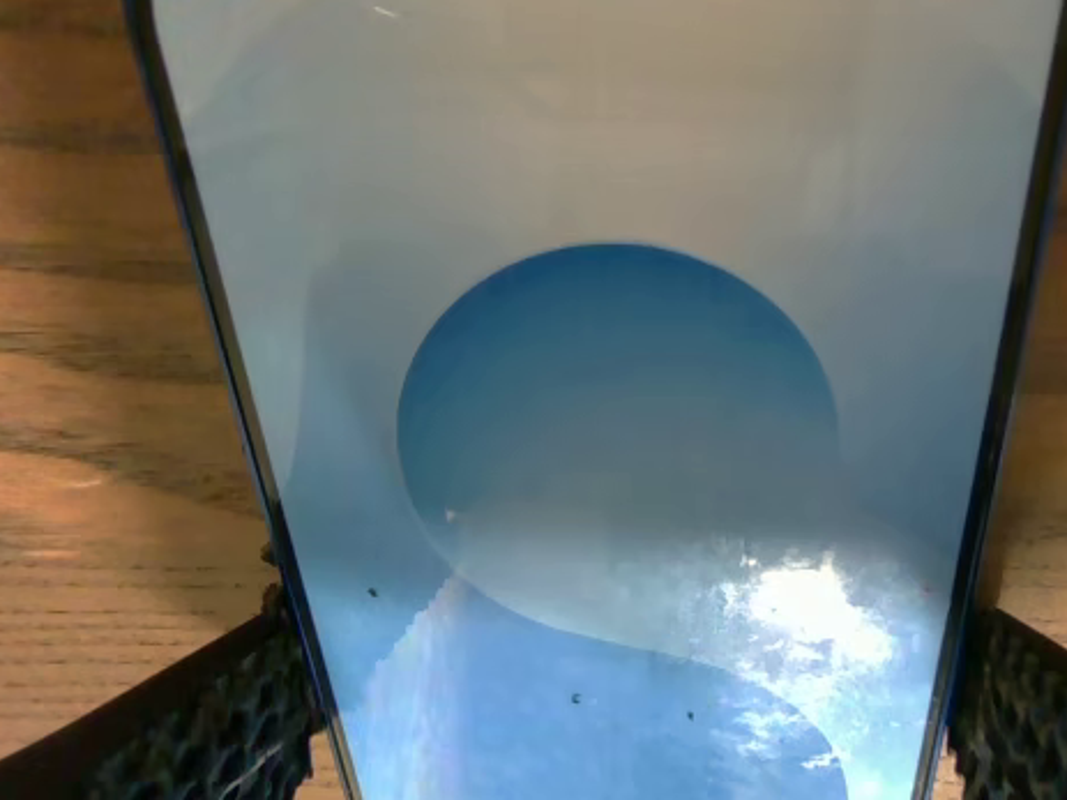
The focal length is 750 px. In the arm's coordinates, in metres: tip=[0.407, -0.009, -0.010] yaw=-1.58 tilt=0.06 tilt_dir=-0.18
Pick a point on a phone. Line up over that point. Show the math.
Phone: at (616, 210)
Spot straight below the gripper: (631, 650)
Gap right in the image ≈ -0.002 m
Gap up in the image ≈ 0.056 m
Image right, in the arm's axes = (cos(yaw), sin(yaw)) = (cos(-1.58), sin(-1.58)) = (-0.009, -1.000)
Image up, in the arm's axes = (-sin(yaw), cos(yaw)) = (1.000, -0.009)
Move = gap right * image right + gap up * image up = -0.002 * (-0.009, -1.000) + 0.056 * (1.000, -0.009) = (0.056, 0.001) m
Target = tip + move = (0.407, -0.009) + (0.056, 0.001) = (0.463, -0.008) m
Length of the move = sqrt(0.056^2 + 0.001^2) = 0.056 m
Lined up already (within 0.02 m)? 0.056 >= 0.02, so no
